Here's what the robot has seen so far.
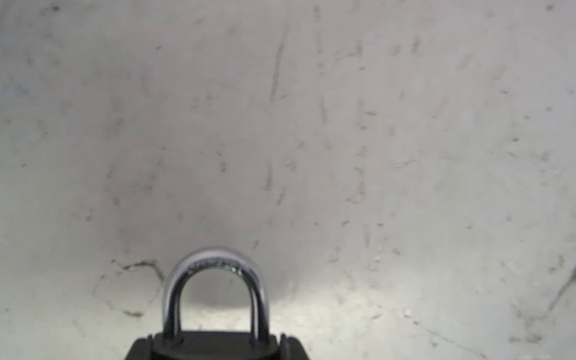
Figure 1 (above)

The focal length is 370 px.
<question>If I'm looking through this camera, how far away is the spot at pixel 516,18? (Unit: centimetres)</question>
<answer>12.5 centimeters</answer>
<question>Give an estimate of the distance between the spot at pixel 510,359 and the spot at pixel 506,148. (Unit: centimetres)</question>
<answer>6.8 centimeters</answer>
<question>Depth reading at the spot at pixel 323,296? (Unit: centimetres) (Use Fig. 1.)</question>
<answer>13.3 centimeters</answer>
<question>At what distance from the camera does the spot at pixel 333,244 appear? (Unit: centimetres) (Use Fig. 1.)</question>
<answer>13.0 centimeters</answer>
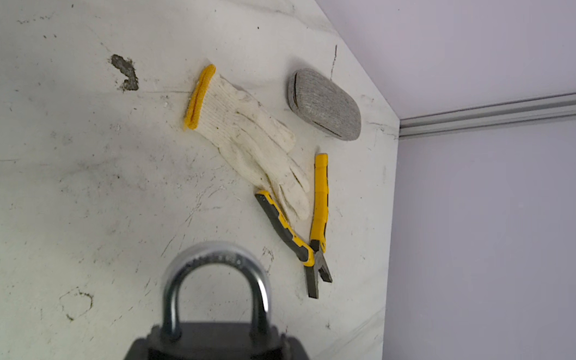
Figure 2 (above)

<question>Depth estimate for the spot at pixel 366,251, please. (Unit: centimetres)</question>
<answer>63.8 centimeters</answer>
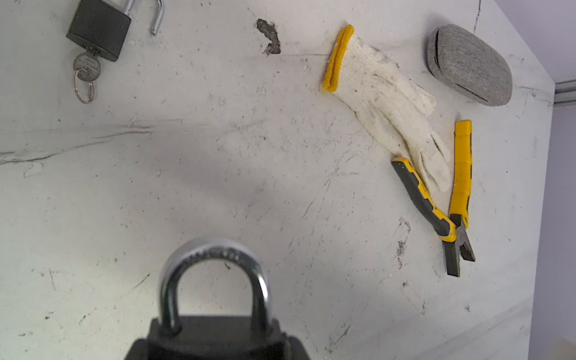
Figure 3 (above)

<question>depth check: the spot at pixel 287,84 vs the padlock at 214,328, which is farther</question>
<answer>The spot at pixel 287,84</answer>
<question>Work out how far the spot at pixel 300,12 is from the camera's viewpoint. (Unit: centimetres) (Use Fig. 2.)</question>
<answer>50.7 centimeters</answer>
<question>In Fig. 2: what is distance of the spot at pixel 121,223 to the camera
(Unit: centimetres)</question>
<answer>27.3 centimeters</answer>
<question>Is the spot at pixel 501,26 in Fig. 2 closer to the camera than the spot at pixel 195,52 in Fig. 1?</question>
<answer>No</answer>
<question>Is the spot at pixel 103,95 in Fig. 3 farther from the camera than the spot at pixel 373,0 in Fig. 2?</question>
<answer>No</answer>
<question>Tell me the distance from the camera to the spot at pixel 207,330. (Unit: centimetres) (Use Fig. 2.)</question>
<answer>9.6 centimeters</answer>
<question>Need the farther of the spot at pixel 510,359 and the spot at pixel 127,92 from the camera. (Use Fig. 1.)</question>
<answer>The spot at pixel 510,359</answer>
